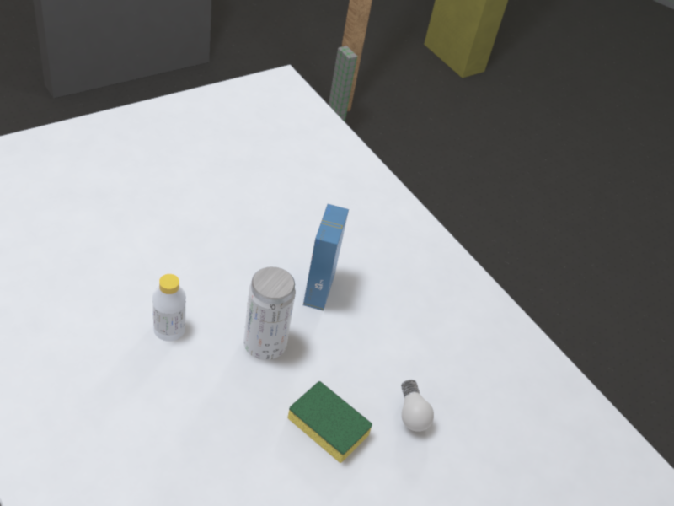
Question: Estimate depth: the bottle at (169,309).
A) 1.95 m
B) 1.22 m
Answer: B) 1.22 m

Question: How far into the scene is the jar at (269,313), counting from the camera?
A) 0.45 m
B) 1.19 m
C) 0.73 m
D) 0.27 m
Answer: B) 1.19 m

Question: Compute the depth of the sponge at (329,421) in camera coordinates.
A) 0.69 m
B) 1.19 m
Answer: B) 1.19 m

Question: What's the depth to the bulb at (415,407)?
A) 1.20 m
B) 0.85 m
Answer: A) 1.20 m

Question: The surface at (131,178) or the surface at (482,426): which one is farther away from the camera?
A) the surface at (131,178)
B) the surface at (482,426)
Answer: A) the surface at (131,178)

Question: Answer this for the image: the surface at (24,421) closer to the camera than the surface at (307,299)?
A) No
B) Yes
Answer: B) Yes

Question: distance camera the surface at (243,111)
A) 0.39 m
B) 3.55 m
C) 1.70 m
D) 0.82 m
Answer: C) 1.70 m

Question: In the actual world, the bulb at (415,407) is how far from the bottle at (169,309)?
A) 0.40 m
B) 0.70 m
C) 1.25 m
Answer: A) 0.40 m

